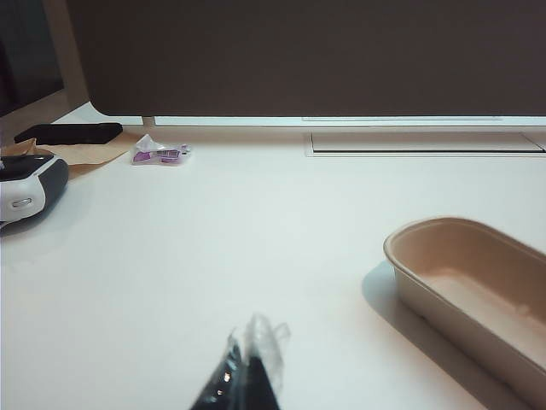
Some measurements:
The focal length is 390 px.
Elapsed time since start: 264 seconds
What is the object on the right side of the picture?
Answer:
An empty tan tray
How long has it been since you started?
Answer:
264 seconds
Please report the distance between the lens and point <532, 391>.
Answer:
Approx. 23.0 cm.
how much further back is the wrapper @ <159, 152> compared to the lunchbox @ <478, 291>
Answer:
Approx. 27.1 cm.
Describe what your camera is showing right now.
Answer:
I see a white tabletop with an empty tan tray on the right, a small clear and purple packet near the back, a white and black device on the left, and a dark panel behind.
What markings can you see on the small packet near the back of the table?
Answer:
It has purple printed markings on clear plastic.
